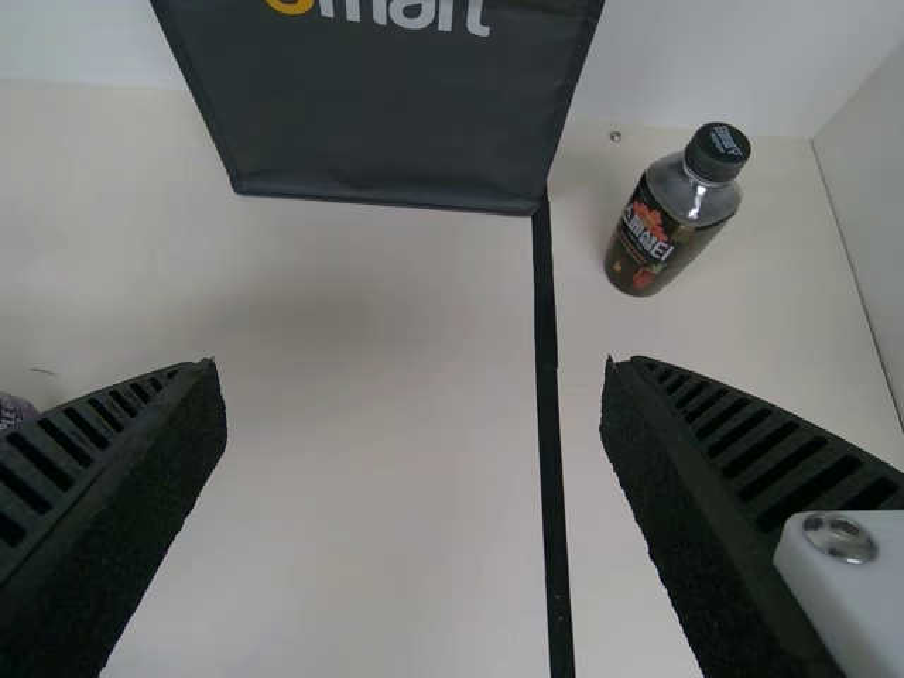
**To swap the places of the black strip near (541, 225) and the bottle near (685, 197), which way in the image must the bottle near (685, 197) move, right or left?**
Left

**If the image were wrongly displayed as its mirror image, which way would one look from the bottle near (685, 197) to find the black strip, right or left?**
Right

